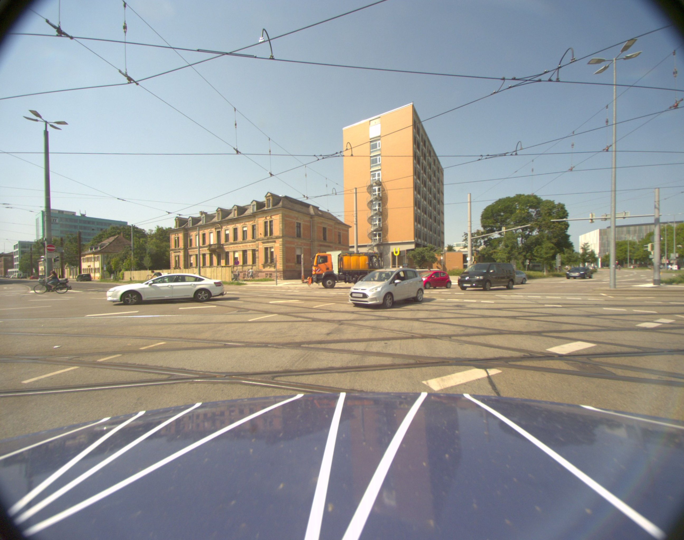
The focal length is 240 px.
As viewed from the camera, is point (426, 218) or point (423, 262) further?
point (426, 218)

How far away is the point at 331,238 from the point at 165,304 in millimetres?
34877

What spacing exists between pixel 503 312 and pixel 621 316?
3.16m

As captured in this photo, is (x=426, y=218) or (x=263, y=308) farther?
(x=426, y=218)

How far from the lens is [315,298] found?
44.9 ft

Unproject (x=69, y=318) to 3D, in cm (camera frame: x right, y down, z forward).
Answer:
(-1006, 168, 881)

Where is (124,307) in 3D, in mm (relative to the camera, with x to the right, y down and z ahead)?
(-10305, 1613, 11325)

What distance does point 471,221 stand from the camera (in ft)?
95.9

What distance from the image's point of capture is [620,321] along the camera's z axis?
22.3 ft

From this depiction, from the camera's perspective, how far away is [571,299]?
11134 millimetres

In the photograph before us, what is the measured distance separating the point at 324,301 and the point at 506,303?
828cm

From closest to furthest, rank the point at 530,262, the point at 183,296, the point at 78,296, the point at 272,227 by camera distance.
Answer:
the point at 183,296 < the point at 78,296 < the point at 272,227 < the point at 530,262

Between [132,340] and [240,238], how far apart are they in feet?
130

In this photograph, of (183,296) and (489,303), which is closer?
(489,303)

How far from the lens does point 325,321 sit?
7.70 meters

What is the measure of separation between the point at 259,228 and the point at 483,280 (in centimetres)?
3316

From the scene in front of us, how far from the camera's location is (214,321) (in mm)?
7901

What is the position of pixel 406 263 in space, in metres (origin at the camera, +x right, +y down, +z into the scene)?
(13.61, -1.92, 51.96)

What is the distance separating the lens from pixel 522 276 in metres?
23.6

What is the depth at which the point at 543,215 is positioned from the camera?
5860 centimetres

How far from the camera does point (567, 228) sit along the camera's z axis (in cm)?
5285

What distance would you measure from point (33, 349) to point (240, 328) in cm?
422

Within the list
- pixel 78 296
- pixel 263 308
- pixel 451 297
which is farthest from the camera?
pixel 78 296
